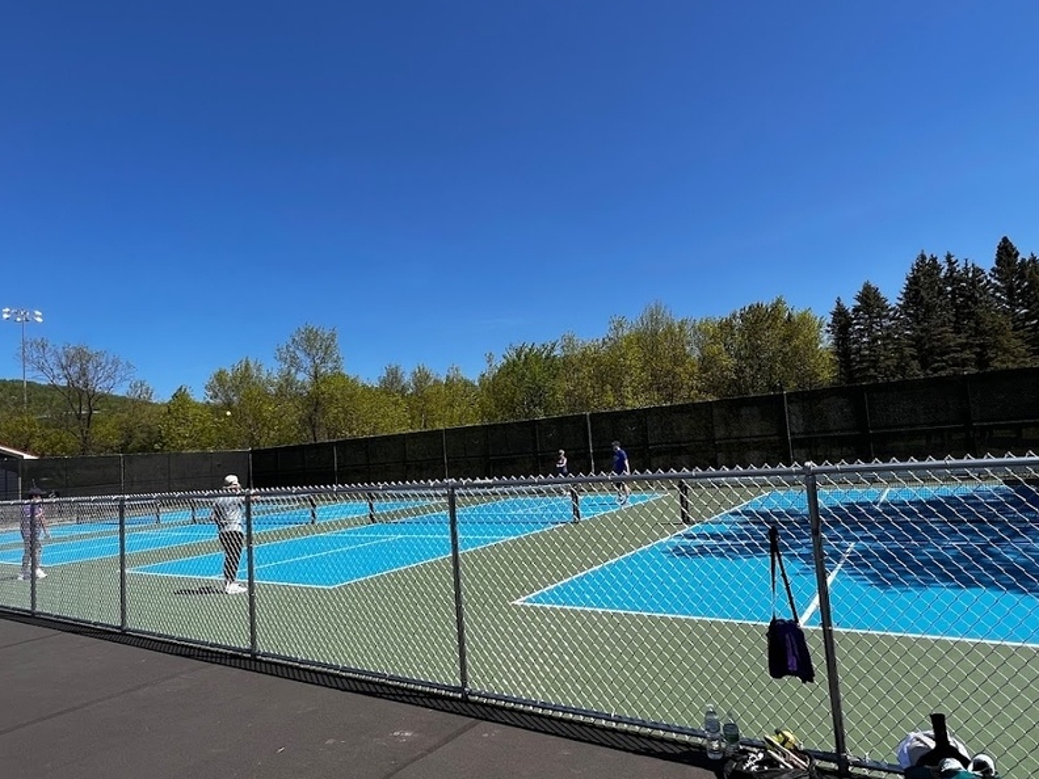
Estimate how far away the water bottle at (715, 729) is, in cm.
372.3
